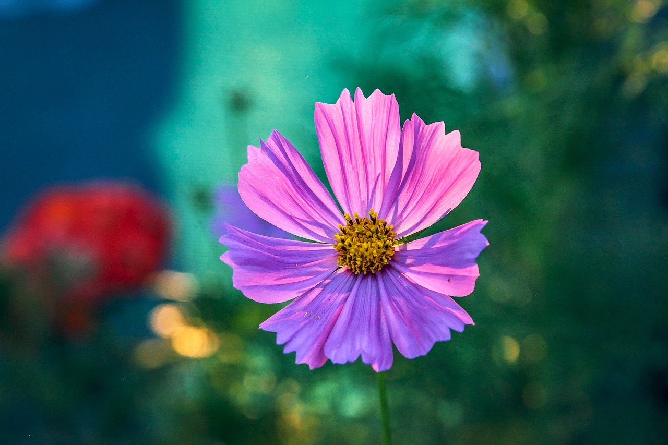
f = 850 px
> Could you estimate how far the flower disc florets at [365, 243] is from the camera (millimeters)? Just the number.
224
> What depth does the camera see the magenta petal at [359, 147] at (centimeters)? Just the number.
21.5
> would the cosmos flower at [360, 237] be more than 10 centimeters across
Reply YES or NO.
NO
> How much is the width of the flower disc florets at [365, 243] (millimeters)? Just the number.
17
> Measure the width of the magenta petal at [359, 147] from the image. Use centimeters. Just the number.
2.0
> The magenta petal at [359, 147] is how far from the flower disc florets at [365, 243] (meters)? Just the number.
0.026
